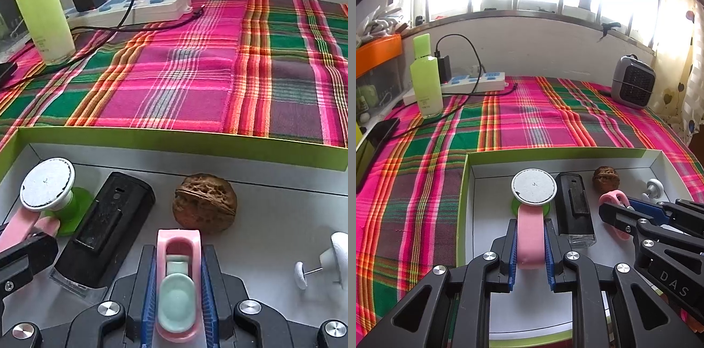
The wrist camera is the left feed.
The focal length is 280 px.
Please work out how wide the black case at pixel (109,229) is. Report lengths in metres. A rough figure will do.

about 0.03 metres

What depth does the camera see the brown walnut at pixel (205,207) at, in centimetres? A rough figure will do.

about 12 centimetres

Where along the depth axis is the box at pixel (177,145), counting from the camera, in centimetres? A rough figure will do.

about 14 centimetres

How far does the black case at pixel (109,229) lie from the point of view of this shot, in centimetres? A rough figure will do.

about 13 centimetres

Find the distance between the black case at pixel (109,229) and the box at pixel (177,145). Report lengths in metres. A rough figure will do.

about 0.05 metres

